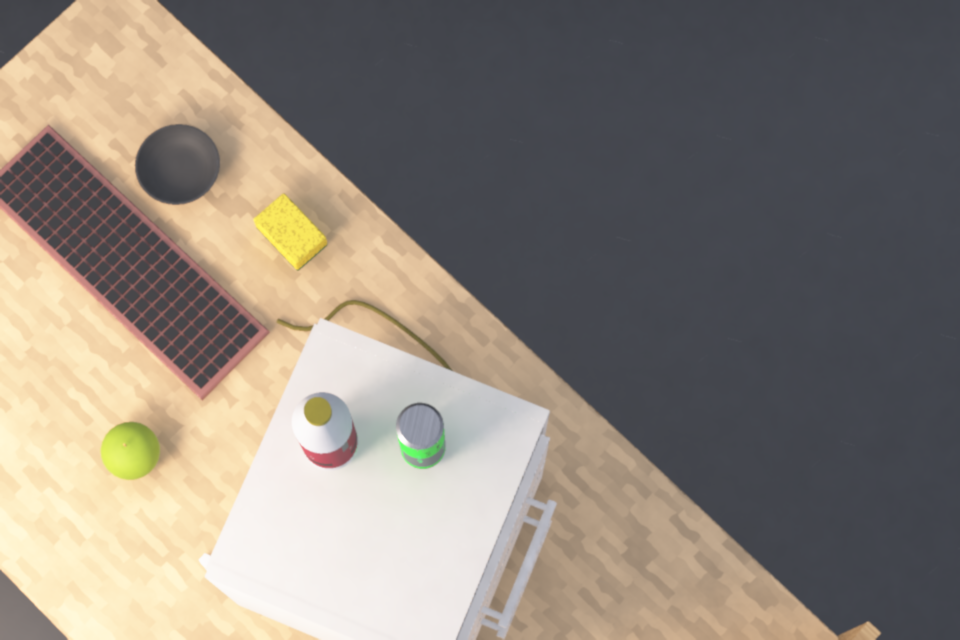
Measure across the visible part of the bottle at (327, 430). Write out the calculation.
Real size ~ 6.2 cm
Edge pixels: (298, 440), (352, 422)
Size in the image = sqrt((352 - 298)**2 + (440 - 422)**2) = 57 px
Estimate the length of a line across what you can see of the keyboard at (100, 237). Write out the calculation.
Real size ~ 43.3 cm
Edge pixels: (15, 156), (235, 365)
Size in the image = sqrt((235 - 15)**2 + (365 - 156)**2) = 303 px
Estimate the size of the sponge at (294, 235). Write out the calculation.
Real size ~ 9.4 cm
Edge pixels: (267, 207), (314, 256)
Size in the image = sqrt((314 - 267)**2 + (256 - 207)**2) = 68 px
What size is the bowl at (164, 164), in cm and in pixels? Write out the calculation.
Real size ~ 11.6 cm
Edge pixels: (135, 164), (219, 164)
Size in the image = 219 - 135 = 84 px
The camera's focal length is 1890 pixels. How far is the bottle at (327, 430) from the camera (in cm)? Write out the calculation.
Distance = focal length * real size / size in the image = 1890 * 6.2 / 57 = 205.6 cm
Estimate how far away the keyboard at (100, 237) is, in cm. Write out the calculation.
Distance = focal length * real size / size in the image = 1890 * 43.3 / 303 = 270.1 cm
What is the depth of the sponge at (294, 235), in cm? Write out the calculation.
Distance = focal length * real size / size in the image = 1890 * 9.4 / 68 = 261.3 cm
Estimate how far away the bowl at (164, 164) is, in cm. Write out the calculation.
Distance = focal length * real size / size in the image = 1890 * 11.6 / 84 = 261.0 cm
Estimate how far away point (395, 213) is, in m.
3.553
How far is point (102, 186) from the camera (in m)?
2.620
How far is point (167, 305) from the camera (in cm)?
257.6
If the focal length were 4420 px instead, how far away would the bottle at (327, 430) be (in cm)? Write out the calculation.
Distance = focal length * real size / size in the image = 4420 * 6.2 / 57 = 480.8 cm
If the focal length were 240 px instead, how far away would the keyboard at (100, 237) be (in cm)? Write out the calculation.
Distance = focal length * real size / size in the image = 240 * 43.3 / 303 = 34.3 cm
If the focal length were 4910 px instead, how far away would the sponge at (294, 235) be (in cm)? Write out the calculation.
Distance = focal length * real size / size in the image = 4910 * 9.4 / 68 = 678.7 cm
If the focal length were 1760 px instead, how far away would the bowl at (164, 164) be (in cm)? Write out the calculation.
Distance = focal length * real size / size in the image = 1760 * 11.6 / 84 = 243.0 cm
